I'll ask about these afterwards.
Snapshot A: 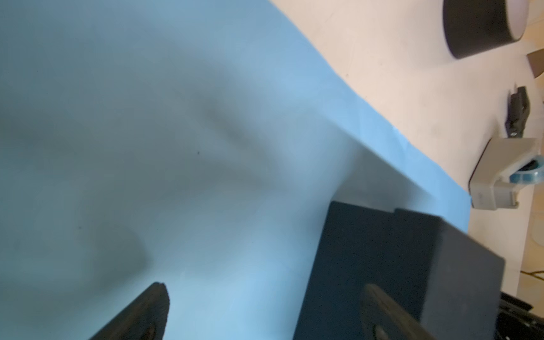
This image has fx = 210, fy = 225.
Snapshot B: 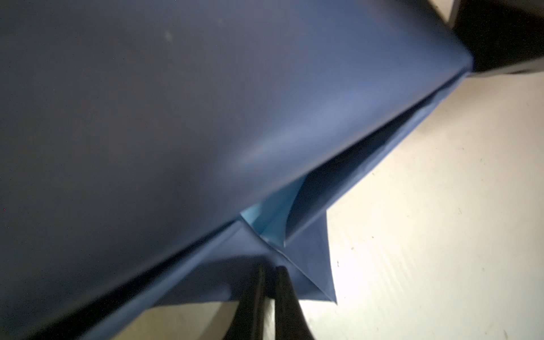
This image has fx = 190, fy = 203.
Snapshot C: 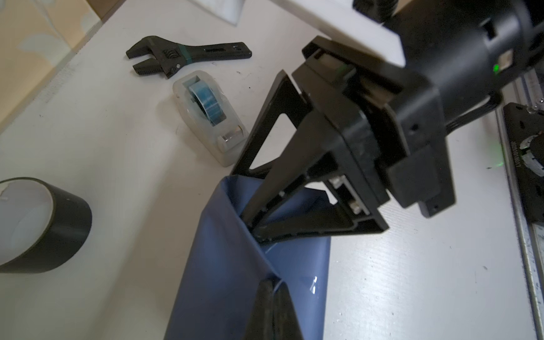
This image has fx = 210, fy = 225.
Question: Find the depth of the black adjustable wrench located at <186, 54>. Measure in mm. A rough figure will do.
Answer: about 347 millimeters

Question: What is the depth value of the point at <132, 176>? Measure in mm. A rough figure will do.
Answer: about 272 millimeters

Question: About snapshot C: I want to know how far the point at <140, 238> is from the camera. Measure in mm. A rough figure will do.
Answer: about 243 millimeters

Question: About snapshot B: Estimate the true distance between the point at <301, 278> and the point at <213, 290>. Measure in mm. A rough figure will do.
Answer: about 46 millimeters

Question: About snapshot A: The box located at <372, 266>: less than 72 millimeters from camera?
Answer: no

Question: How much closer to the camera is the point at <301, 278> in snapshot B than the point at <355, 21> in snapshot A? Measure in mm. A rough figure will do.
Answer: 77 millimeters

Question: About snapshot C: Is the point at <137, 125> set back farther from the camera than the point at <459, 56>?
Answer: yes

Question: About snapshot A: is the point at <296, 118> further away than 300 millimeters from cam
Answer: no

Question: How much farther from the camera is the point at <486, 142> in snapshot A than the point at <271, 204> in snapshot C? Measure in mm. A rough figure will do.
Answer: 254 millimeters

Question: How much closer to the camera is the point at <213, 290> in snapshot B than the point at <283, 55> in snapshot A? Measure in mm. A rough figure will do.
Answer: 53 millimeters

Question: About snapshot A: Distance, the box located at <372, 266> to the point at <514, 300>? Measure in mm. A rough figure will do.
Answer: about 304 millimeters

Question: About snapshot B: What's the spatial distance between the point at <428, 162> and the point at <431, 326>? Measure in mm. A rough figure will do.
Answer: about 114 millimeters

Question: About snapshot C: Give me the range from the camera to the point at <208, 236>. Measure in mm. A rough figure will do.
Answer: about 119 millimeters

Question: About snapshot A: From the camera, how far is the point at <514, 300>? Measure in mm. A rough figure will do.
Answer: about 275 millimeters

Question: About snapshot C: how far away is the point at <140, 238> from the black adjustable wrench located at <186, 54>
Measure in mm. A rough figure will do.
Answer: about 271 millimeters

